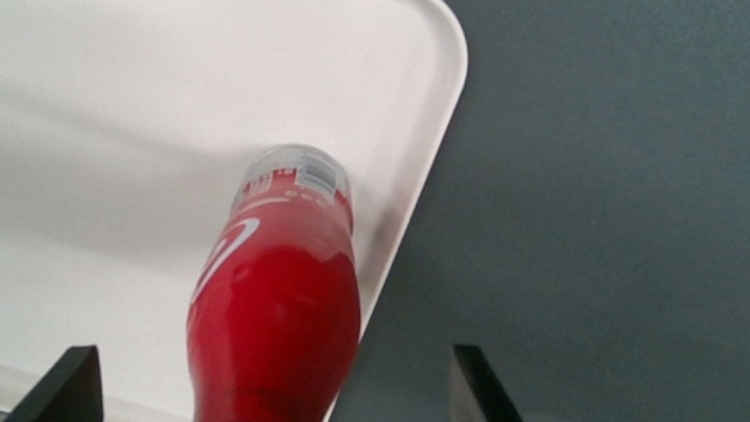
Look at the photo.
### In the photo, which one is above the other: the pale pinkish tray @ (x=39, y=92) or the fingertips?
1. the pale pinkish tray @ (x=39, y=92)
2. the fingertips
1

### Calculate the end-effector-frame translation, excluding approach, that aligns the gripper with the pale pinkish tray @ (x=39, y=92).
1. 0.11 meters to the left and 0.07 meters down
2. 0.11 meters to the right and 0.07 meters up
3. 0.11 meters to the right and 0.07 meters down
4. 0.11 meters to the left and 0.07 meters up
4

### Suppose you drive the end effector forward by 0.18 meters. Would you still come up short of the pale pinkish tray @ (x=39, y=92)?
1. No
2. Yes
1

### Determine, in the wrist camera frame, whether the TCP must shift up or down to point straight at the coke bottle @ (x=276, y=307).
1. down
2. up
2

